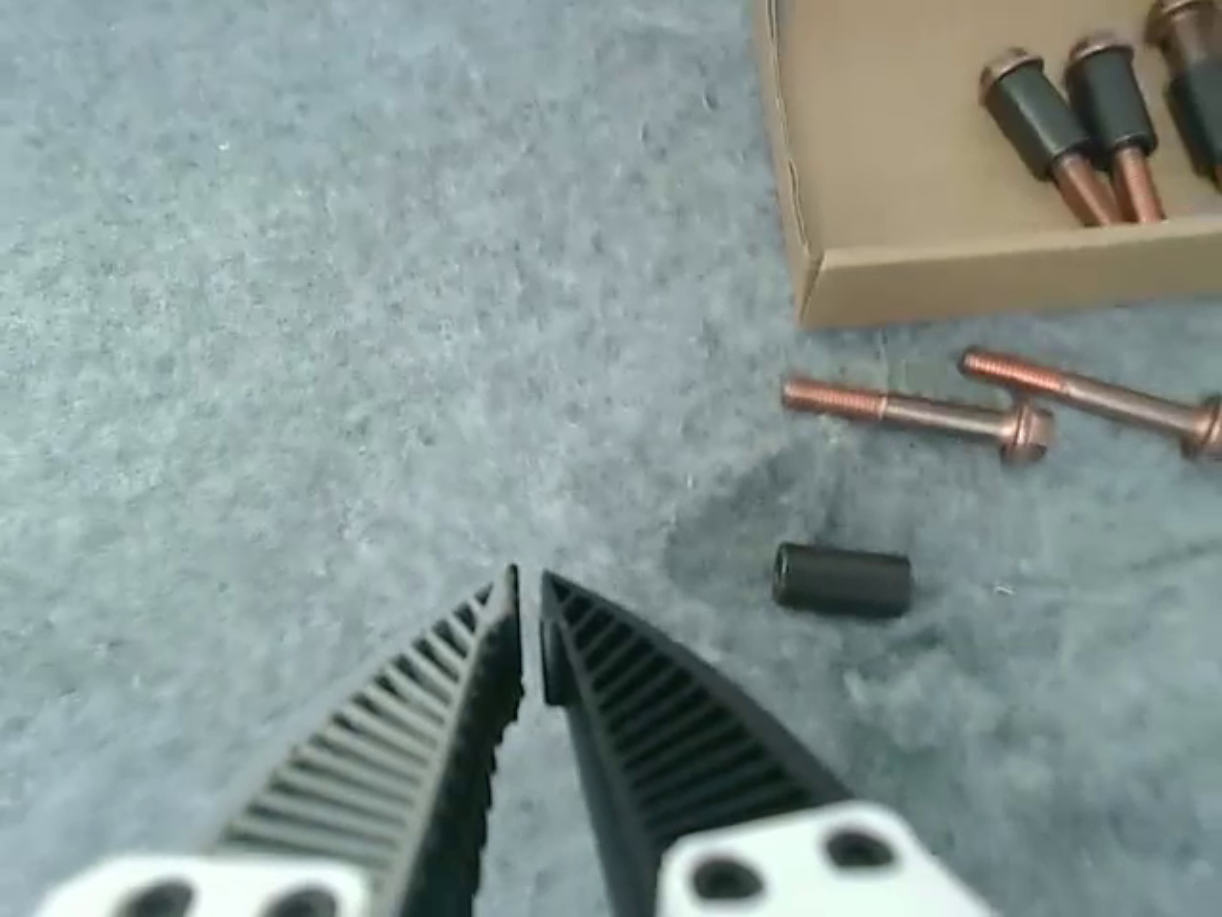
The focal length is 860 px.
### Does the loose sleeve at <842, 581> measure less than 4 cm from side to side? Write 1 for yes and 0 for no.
1

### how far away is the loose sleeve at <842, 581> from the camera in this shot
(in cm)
21.5 cm

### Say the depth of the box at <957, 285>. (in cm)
22.6 cm

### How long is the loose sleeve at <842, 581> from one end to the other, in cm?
3.3 cm

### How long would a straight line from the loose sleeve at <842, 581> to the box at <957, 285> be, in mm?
83 mm

